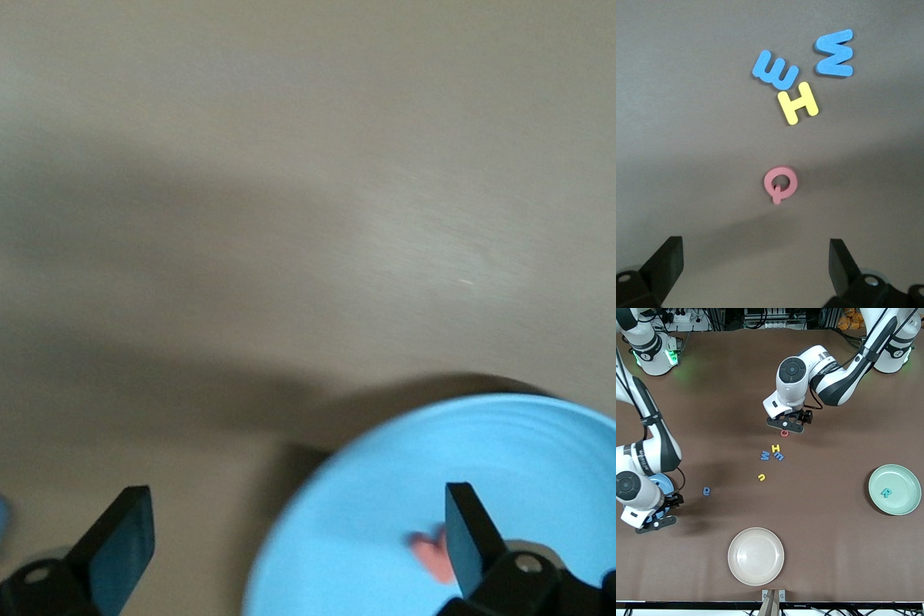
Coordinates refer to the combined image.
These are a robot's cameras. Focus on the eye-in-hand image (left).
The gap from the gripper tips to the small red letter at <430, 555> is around 88 mm.
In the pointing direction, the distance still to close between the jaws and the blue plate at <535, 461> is 52 mm.
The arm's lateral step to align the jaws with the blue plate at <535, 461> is 101 mm right.
